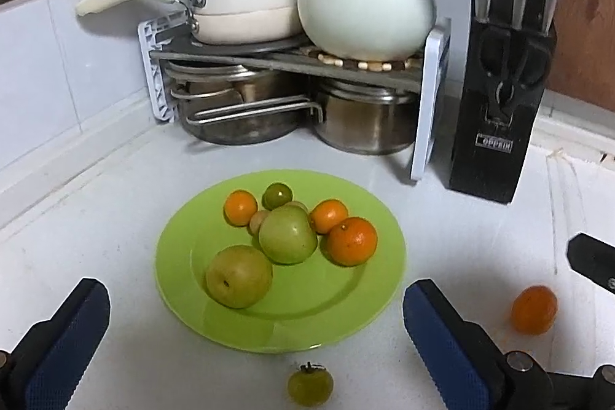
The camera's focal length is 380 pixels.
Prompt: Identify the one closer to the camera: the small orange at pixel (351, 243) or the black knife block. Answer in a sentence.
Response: The small orange sits closer.

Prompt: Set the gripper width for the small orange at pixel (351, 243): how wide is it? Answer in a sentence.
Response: I'd say 4.5 centimeters.

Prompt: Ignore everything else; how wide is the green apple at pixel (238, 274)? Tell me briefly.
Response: Looks like 4.8 centimeters.

